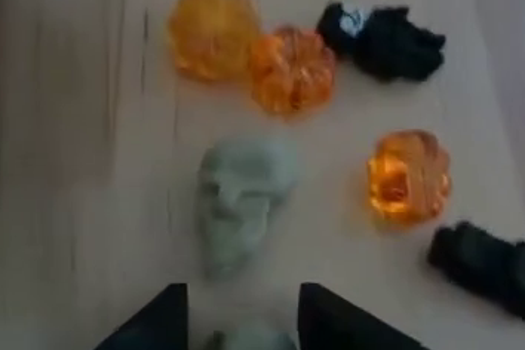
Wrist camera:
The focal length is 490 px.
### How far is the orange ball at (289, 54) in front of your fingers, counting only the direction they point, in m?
That'd be 0.035 meters.

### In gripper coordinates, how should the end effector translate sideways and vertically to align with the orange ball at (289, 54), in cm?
Shift 1.4 centimeters to the right and 5.2 centimeters up.

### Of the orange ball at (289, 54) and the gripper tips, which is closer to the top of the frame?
The orange ball at (289, 54) is nearer the top of the frame than the gripper tips.

